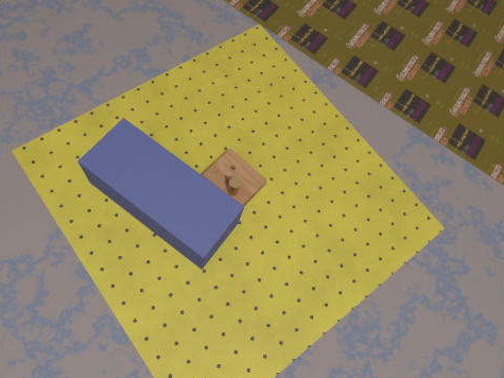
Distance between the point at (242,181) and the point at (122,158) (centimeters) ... 15.0
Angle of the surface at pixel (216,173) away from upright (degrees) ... 90
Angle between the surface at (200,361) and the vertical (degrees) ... 90
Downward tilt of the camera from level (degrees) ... 67
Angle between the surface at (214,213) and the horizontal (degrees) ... 0
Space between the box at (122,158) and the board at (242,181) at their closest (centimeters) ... 0.9
